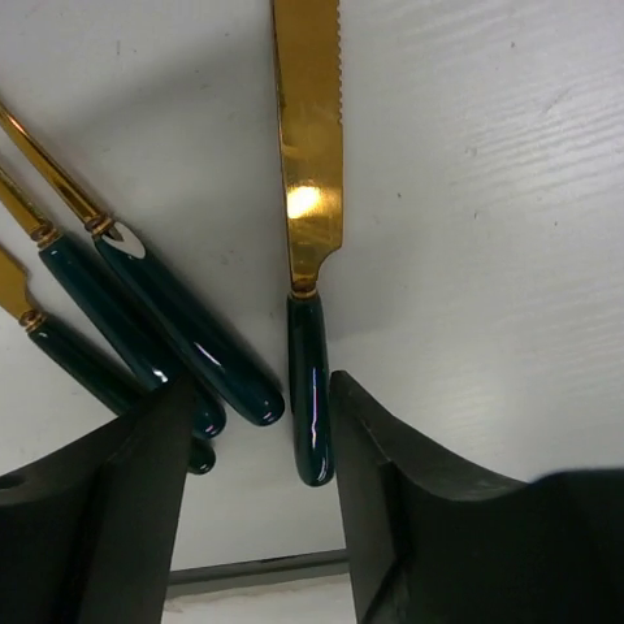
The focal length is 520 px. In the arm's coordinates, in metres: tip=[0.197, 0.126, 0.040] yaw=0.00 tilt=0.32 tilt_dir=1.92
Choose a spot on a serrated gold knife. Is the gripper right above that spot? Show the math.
Serrated gold knife: pixel (307, 25)
Spot straight below the gripper: (269, 342)
Error right in the picture: about 0.011 m
Error up in the picture: about 0.089 m
Picture right, in the arm's axes = (cos(yaw), sin(yaw)) = (cos(0.00), sin(0.00)) = (1.000, 0.000)
Picture up, in the arm's axes = (-sin(yaw), cos(yaw)) = (0.000, 1.000)
Move = error right * picture right + error up * picture up = 0.011 * (1.000, 0.000) + 0.089 * (0.000, 1.000) = (0.011, 0.089) m
New position = tip + move = (0.197, 0.126) + (0.011, 0.089) = (0.208, 0.215) m
Distance to move = sqrt(0.011^2 + 0.089^2) = 0.090 m
Lined up (within 0.02 m)? 0.090 >= 0.02, so no
